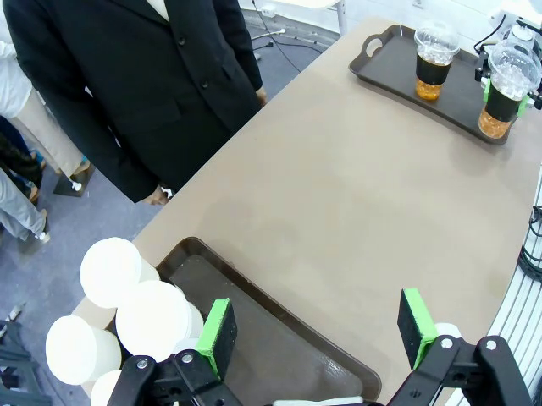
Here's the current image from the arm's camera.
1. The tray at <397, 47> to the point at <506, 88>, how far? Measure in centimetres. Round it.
44 centimeters
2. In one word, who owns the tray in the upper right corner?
Unknown
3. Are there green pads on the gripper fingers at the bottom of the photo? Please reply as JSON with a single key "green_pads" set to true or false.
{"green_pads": true}
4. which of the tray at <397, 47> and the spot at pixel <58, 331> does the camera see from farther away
the tray at <397, 47>
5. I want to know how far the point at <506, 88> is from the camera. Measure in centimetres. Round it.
32 centimeters
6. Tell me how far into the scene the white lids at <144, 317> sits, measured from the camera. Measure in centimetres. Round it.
30 centimeters
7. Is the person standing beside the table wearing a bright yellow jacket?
No, the jacket is dark.
